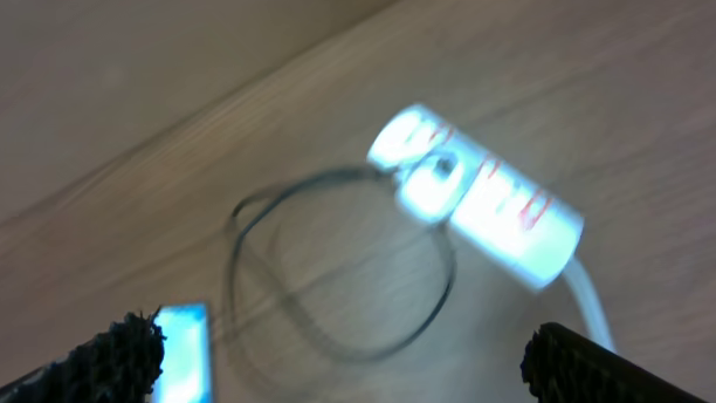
Operator: What's nearer the camera in this picture, the spot at pixel (270, 314) or the spot at pixel (628, 177)? Use a full sentence.
Robot: Of the spot at pixel (270, 314) and the spot at pixel (628, 177), the camera is closer to the spot at pixel (628, 177).
Operator: The spot at pixel (675, 223) and the spot at pixel (378, 76): which one is nearer to the camera? Use a full sentence.
Robot: Between the spot at pixel (675, 223) and the spot at pixel (378, 76), the lens is nearest to the spot at pixel (675, 223).
Operator: Give the depth of the spot at pixel (612, 277) relative to the camera. Use a full sentence.
Robot: The depth at the spot at pixel (612, 277) is 0.330 meters.
Operator: Tell me how far into the scene the spot at pixel (690, 319) sits, measured from the camera. Use a full sentence.
Robot: The distance from the camera to the spot at pixel (690, 319) is 0.309 meters.
Operator: From the camera, how far is the spot at pixel (179, 270)? Use a full sentence.
Robot: The depth of the spot at pixel (179, 270) is 0.473 meters.
